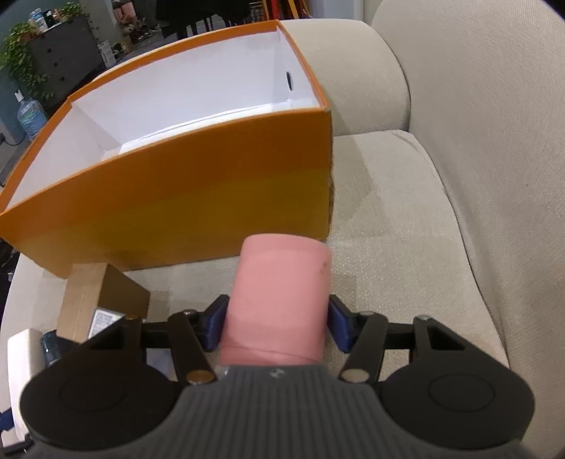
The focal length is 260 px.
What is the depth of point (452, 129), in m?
0.225
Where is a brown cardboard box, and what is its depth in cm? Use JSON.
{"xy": [95, 286], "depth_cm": 13.4}
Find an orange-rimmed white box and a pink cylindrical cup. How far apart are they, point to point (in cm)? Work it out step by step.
Orange-rimmed white box: pixel (198, 145), depth ≈ 10.8 cm
Pink cylindrical cup: pixel (277, 309), depth ≈ 10.4 cm
Difference across the image ≈ 7.8 cm
Depth difference = 10.8 - 10.4 = 0.4 cm
Straight-line distance = sqrt(difference across the image^2 + depth difference^2) = sqrt(7.8^2 + 0.4^2) = 7.8 cm
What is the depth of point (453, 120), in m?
0.220
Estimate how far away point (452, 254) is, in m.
0.201
